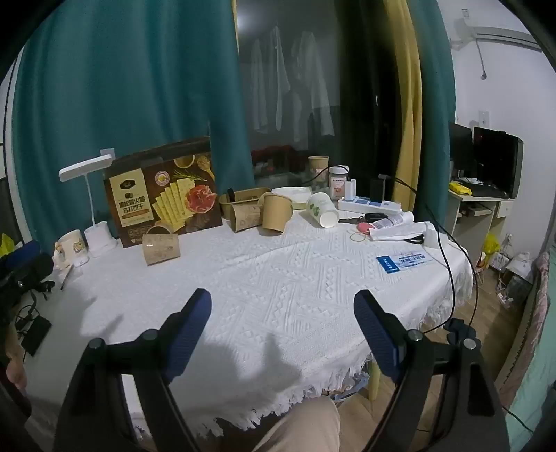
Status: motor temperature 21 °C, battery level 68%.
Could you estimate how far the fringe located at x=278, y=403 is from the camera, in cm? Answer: approximately 21.1 cm
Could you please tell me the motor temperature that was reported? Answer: The reported motor temperature is 21 °C.
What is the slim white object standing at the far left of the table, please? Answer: It is a white desk lamp.
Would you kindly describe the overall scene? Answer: A room contains a large table covered with a white cloth, with various boxes, containers and other items mostly along its far side. Tall teal and yellow curtains hang behind it, and there is a desk with a dark monitor on the right. Dark gripper fingers are visible at the bottom of the view.
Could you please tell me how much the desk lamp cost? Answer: Can't tell from the photo.
